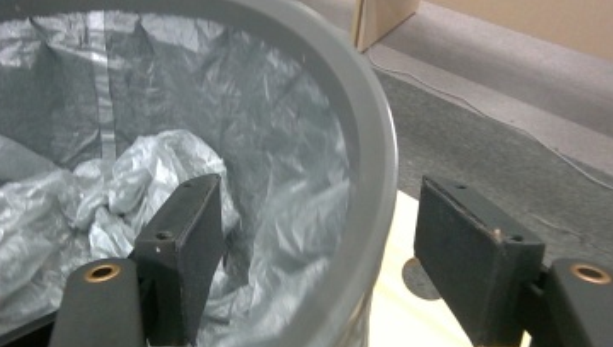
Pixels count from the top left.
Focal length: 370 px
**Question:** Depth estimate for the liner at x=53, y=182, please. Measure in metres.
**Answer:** 0.199 metres

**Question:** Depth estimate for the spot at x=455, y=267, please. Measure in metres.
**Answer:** 0.085 metres

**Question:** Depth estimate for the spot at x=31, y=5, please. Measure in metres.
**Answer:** 0.196 metres

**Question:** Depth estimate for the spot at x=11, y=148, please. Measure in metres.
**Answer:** 0.202 metres

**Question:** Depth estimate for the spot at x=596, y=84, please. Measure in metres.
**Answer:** 1.700 metres

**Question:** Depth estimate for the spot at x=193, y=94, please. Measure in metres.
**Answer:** 0.229 metres

